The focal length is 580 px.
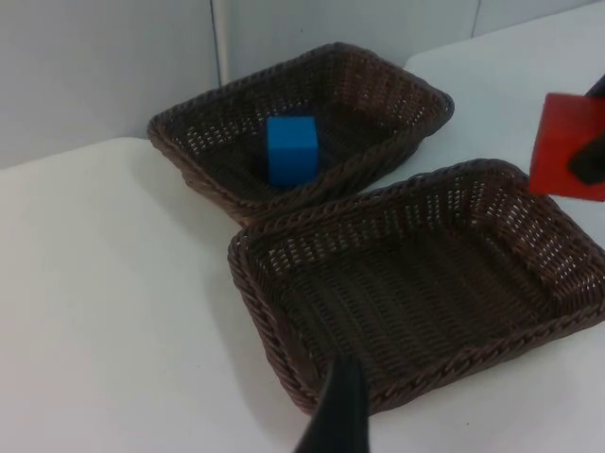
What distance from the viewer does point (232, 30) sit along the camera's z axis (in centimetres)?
66.3

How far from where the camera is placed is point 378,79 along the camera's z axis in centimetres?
68.3

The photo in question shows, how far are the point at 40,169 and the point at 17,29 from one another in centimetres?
15.1

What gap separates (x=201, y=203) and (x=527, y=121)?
0.42 metres

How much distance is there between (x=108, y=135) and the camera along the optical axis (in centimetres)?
67.3

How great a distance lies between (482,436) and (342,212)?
0.704ft

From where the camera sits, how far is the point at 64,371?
18.54 inches

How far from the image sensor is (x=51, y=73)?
1.955 feet

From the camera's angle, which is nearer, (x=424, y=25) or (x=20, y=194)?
(x=20, y=194)

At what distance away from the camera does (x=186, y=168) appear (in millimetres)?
540

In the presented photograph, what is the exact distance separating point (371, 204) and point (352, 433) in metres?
0.45

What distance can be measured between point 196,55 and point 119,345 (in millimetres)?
348

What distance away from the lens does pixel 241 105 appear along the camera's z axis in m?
0.64

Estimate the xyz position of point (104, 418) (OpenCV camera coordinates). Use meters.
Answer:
(-0.153, 0.138, 0.444)

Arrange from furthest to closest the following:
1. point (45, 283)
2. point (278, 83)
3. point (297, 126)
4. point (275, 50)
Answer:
1. point (275, 50)
2. point (278, 83)
3. point (297, 126)
4. point (45, 283)

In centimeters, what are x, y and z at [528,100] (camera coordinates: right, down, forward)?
(28.9, -17.8, 75.8)

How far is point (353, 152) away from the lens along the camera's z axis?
64.9 centimetres

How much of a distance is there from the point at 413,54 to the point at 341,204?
40.1 centimetres

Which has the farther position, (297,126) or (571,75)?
(571,75)

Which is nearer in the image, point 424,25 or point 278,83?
point 278,83

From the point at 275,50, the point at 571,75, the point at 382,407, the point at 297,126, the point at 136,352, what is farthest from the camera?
the point at 571,75

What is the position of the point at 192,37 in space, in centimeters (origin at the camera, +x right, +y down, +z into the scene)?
(-12.6, -22.2, 64.7)

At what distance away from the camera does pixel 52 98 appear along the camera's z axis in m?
0.61
